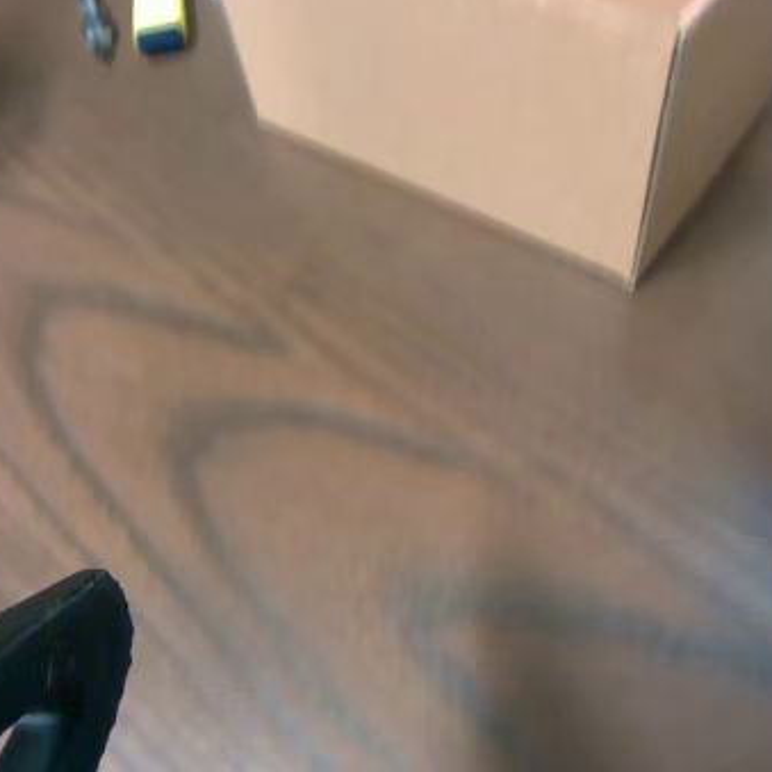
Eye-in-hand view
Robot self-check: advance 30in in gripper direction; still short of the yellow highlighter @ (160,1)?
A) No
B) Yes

A

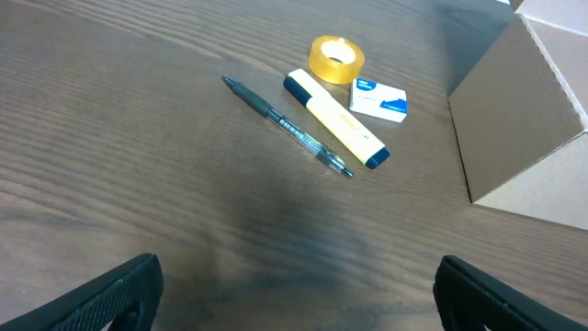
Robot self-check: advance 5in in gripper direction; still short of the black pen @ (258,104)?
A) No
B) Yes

B

